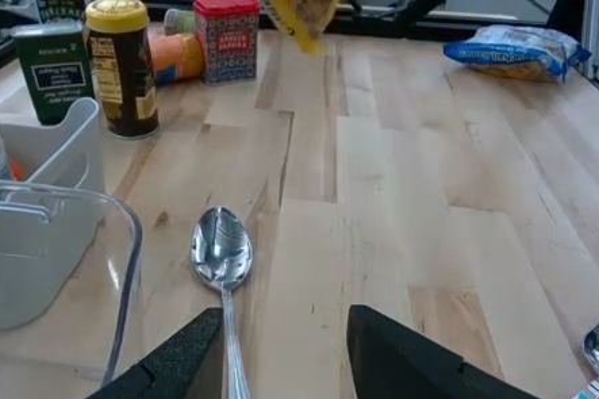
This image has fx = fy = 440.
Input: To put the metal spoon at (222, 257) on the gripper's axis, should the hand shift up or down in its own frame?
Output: It's down.
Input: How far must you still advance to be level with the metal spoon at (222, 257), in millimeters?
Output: 156 millimeters along the approach axis.
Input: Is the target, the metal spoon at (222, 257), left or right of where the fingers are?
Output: left
